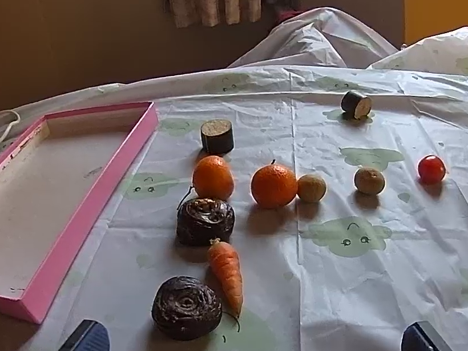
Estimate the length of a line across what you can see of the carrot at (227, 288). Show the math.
Real size ≈ 5.3 cm
Endpoints: (220, 241), (232, 315)
Size in pixels = √((232 - 220)² + (315 - 241)²) = 75 px
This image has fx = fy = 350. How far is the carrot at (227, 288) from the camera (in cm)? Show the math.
Depth = focal length · real size / size in pixels = 350 · 5.3 / 75 = 24.7 cm
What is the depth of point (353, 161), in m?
0.35
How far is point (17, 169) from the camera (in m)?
0.38
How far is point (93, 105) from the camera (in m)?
0.47
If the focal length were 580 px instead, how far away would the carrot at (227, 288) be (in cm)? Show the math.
Depth = focal length · real size / size in pixels = 580 · 5.3 / 75 = 41.0 cm
